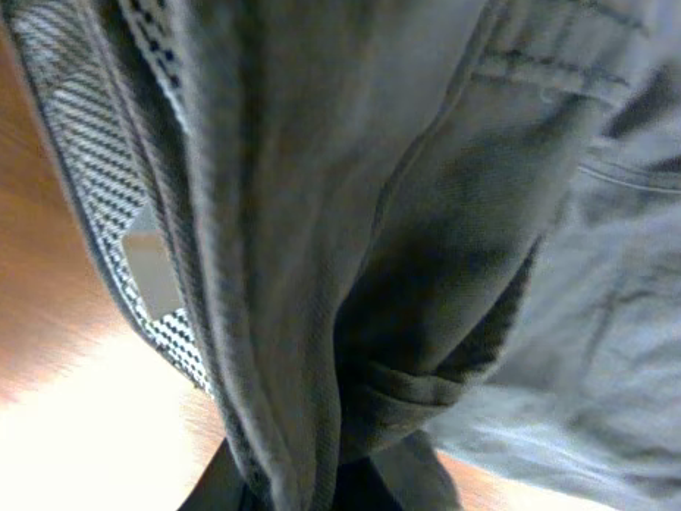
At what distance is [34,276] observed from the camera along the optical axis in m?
0.406

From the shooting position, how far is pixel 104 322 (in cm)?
39.9

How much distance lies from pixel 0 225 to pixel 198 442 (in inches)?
10.47

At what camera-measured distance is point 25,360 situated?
0.422 meters

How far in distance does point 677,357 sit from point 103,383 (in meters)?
0.435

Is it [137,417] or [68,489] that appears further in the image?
[68,489]

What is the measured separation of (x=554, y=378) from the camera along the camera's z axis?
305 millimetres

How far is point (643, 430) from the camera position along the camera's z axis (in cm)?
31.6

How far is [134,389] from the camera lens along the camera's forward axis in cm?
40.3

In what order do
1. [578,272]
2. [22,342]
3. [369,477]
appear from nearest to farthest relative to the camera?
[369,477]
[578,272]
[22,342]

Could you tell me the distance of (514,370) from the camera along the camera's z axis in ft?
0.990

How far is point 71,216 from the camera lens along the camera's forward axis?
389 mm

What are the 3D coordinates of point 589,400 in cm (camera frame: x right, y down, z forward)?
(15.5, 9.1, 31.0)

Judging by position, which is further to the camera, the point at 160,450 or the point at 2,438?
the point at 2,438

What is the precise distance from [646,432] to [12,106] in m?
0.538

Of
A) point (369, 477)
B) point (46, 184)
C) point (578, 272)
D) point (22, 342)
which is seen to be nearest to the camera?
point (369, 477)

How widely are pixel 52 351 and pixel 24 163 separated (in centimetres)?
17.1

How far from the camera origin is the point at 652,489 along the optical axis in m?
0.323

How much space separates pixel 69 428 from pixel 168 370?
0.422ft

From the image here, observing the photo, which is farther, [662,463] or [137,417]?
[137,417]

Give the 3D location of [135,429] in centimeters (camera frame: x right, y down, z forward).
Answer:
(-18.3, 15.6, 40.9)

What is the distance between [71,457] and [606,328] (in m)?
0.460

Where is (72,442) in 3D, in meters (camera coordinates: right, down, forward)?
(-0.253, 0.177, 0.425)
